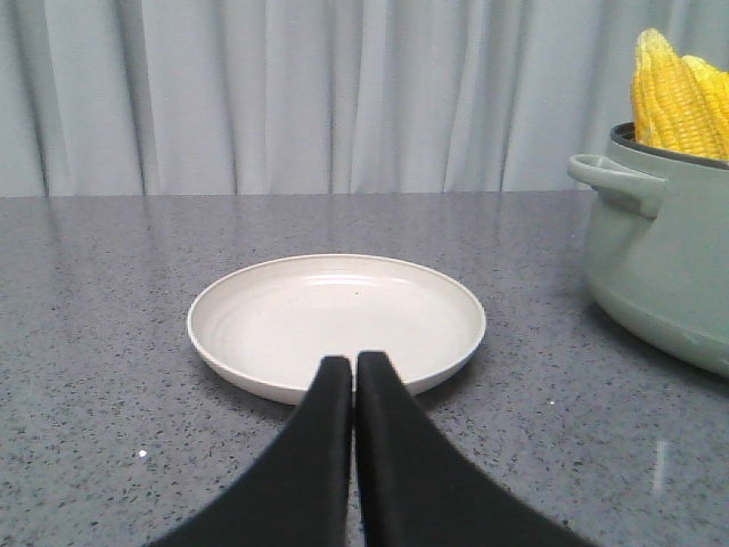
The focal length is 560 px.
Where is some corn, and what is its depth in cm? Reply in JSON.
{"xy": [674, 120], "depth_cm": 37.2}
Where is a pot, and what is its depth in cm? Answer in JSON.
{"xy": [656, 244], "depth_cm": 34.5}
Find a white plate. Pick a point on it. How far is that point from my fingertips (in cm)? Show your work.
Where the fingertips would meet: pixel (353, 390), depth ~ 12.0 cm
White plate: pixel (264, 325), depth ~ 39.6 cm
Ahead = object depth - fingertip depth = 39.6 - 12.0 = 27.6 cm
Right of the fingertips ~ -6.2 cm
Down from the fingertips ~ 2.3 cm
Distance = sqrt(ahead**2 + right**2 + down**2) = sqrt(27.6**2 + (-6.2)**2 + 2.3**2) = 28.4 cm
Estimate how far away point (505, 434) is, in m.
0.30
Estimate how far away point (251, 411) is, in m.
0.32
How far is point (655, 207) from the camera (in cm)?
33.9
